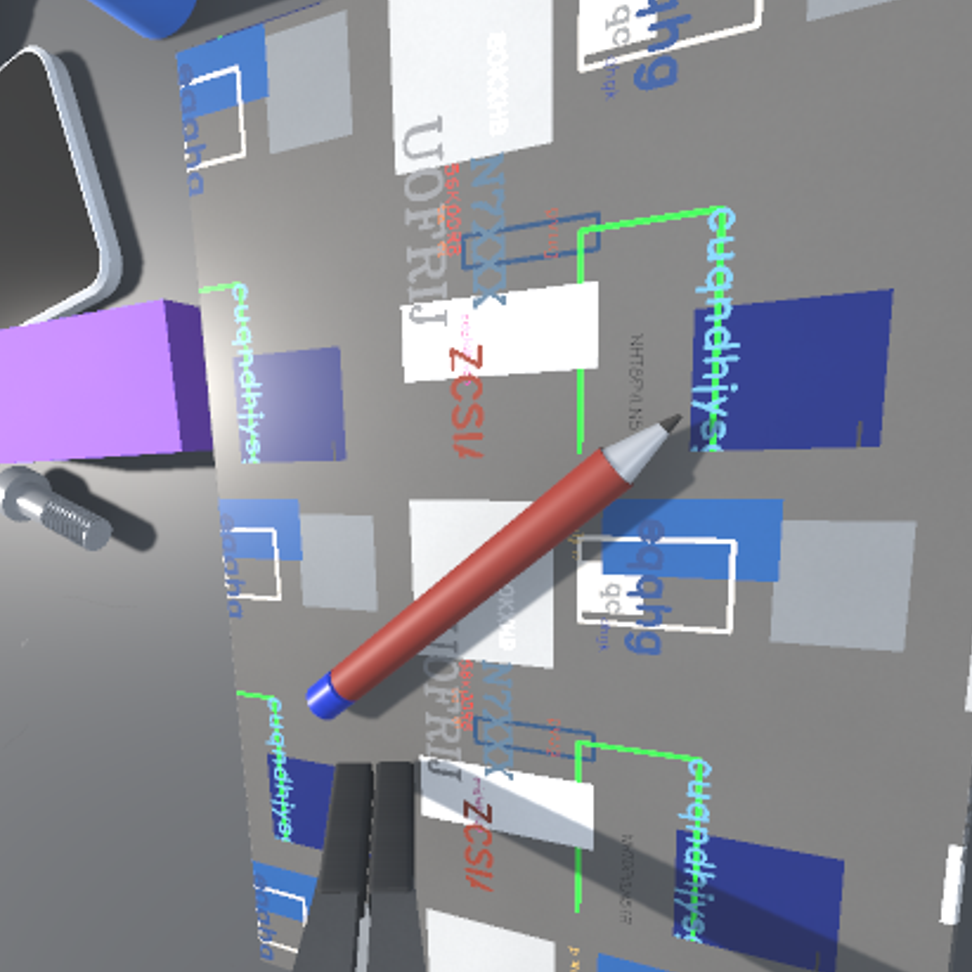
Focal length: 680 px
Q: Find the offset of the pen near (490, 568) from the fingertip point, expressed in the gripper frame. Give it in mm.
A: right by 21 millimeters, then up by 46 millimeters, then forward by 1 millimeter
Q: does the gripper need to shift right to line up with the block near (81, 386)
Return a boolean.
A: false
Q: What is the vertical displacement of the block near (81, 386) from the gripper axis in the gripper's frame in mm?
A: up by 58 millimeters
